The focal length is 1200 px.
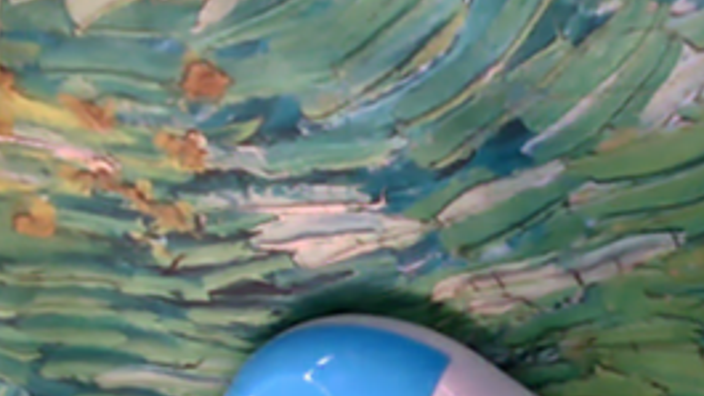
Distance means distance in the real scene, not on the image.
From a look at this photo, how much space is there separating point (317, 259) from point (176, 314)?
0.050m

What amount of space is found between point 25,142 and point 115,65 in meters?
0.040

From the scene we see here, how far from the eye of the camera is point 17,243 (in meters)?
0.340

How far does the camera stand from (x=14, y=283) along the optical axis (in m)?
0.347

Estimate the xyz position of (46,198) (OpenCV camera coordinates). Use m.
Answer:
(-0.079, 0.000, 0.329)

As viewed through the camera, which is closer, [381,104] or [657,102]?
[657,102]

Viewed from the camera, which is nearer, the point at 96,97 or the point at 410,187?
the point at 410,187

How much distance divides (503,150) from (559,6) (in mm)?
35

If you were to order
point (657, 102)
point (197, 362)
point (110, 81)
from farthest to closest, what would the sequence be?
point (197, 362) → point (110, 81) → point (657, 102)

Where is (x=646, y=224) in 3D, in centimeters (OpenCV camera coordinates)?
(6.4, 0.5, 25.5)

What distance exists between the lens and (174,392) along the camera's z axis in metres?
0.342

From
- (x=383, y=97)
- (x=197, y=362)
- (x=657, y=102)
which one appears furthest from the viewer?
(x=197, y=362)

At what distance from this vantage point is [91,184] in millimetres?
320

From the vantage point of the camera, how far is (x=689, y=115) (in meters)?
0.241

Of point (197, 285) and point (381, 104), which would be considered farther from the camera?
point (197, 285)

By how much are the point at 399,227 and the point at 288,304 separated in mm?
42

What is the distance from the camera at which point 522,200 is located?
26.4cm

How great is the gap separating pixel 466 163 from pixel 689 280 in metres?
0.056

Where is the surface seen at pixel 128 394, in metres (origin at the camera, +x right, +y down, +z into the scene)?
(-0.063, 0.056, 0.348)

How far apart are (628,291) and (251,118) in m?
0.097

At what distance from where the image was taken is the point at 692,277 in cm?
25.6

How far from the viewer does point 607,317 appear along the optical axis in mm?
268

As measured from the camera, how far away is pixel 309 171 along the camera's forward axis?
28.8cm
